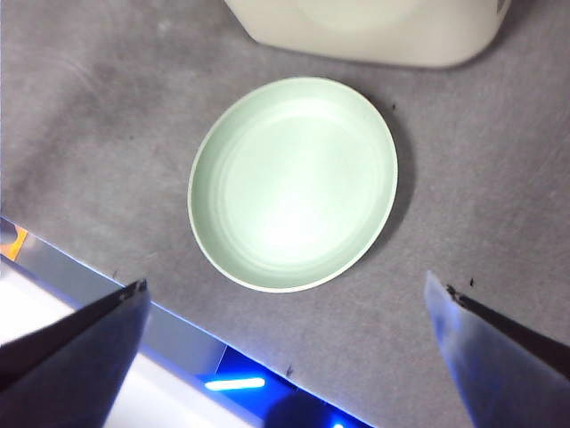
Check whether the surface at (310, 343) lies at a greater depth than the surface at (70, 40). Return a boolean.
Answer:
False
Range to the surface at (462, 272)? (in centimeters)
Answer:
Approx. 30.9 cm.
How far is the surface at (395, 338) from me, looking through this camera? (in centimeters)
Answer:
Approx. 31.6 cm.
